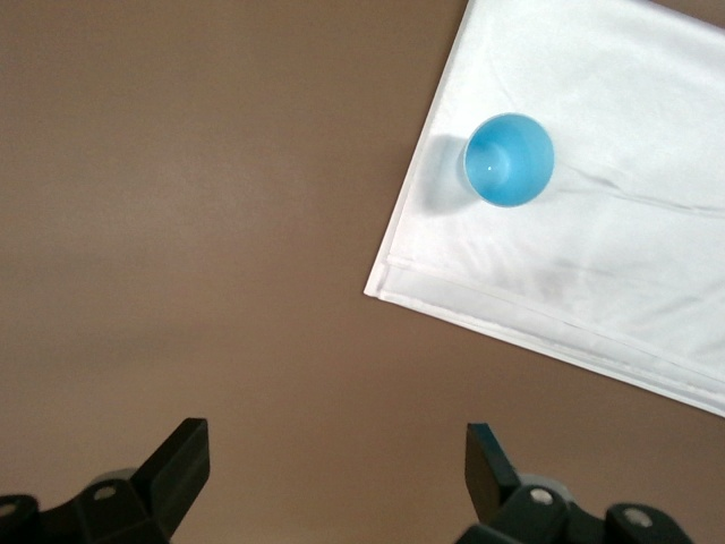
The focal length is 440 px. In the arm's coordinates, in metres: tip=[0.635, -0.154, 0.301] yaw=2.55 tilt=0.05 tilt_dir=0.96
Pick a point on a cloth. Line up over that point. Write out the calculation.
Cloth: at (600, 274)
Going straight down, the gripper lands at: (356, 294)
Gap right in the picture ≈ 0.258 m
Gap up in the picture ≈ 0.018 m
Picture right, in the arm's axes = (cos(yaw), sin(yaw)) = (cos(2.55), sin(2.55)) = (-0.830, 0.558)
Picture up, in the arm's axes = (-sin(yaw), cos(yaw)) = (-0.558, -0.830)
Move = gap right · picture right + gap up · picture up = 0.258 · (-0.830, 0.558) + 0.018 · (-0.558, -0.830) = (-0.224, 0.129) m
New position = tip + move = (0.635, -0.154) + (-0.224, 0.129) = (0.411, -0.025) m
Length of the move = √((-0.224)² + 0.129²) = 0.258 m
Lined up before moving (within 0.02 m)? 0.258 ≥ 0.02, so no
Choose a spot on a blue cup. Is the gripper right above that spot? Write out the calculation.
Blue cup: at (510, 150)
Going straight down, the gripper lands at: (356, 294)
Gap right in the picture ≈ 0.154 m
Gap up in the picture ≈ 0.144 m
Picture right, in the arm's axes = (cos(yaw), sin(yaw)) = (cos(2.55), sin(2.55)) = (-0.830, 0.558)
Picture up, in the arm's axes = (-sin(yaw), cos(yaw)) = (-0.558, -0.830)
Move = gap right · picture right + gap up · picture up = 0.154 · (-0.830, 0.558) + 0.144 · (-0.558, -0.830) = (-0.208, -0.034) m
New position = tip + move = (0.635, -0.154) + (-0.208, -0.034) = (0.427, -0.188) m
Length of the move = √((-0.208)² + (-0.034)²) = 0.211 m
Lined up (within 0.02 m)? 0.211 ≥ 0.02, so no
